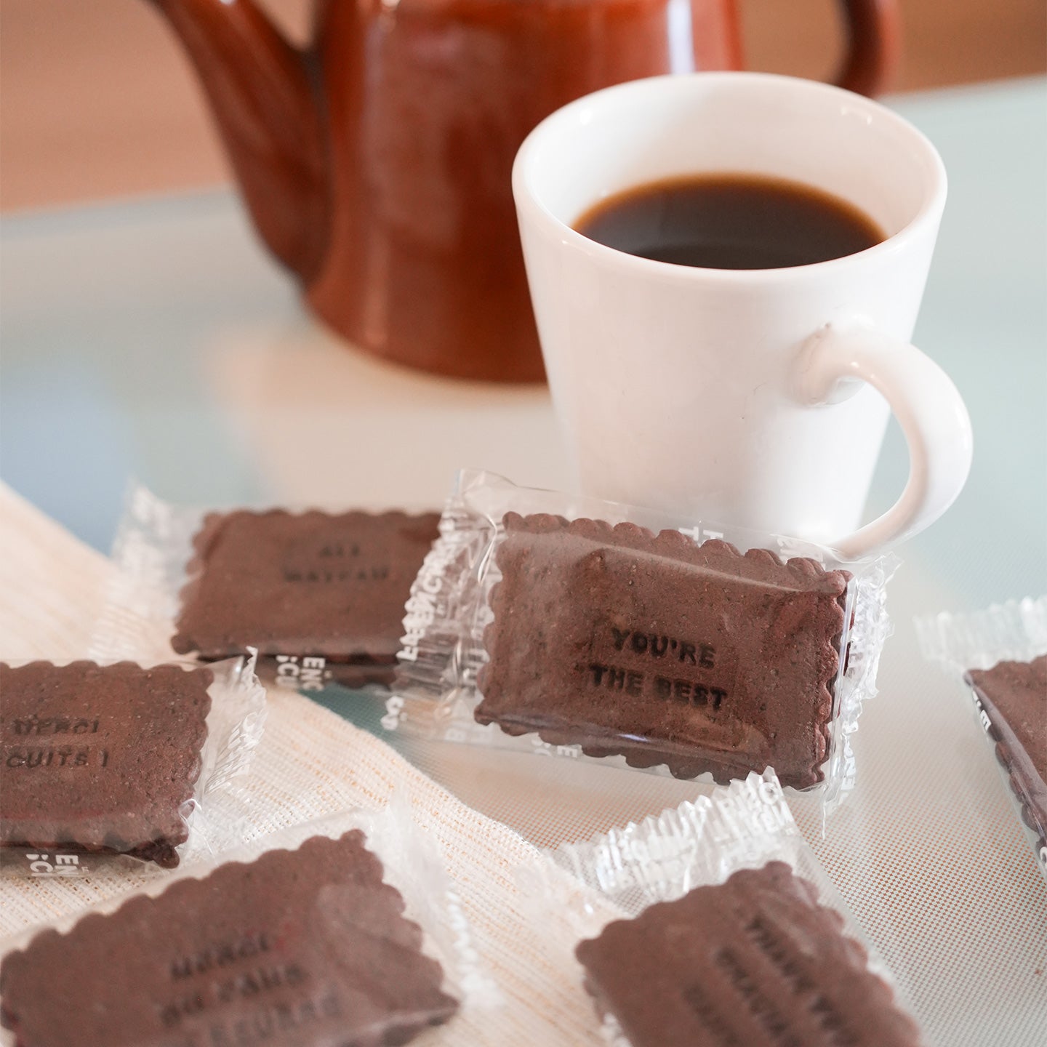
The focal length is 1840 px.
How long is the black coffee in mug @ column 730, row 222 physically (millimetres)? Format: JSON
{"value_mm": 64}
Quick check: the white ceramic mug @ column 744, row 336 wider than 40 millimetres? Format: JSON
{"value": true}
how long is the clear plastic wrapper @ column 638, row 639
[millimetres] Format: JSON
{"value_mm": 90}
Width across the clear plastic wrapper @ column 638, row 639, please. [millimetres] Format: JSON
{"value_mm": 49}
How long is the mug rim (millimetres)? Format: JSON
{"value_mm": 83}
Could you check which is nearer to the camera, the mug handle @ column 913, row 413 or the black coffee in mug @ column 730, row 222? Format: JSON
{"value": "mug handle"}
